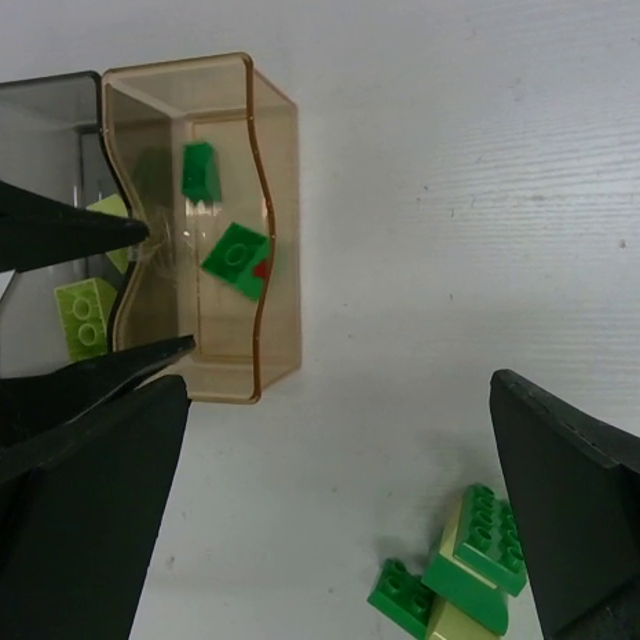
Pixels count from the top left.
left or right the bright green lego at [401, 598] = Right
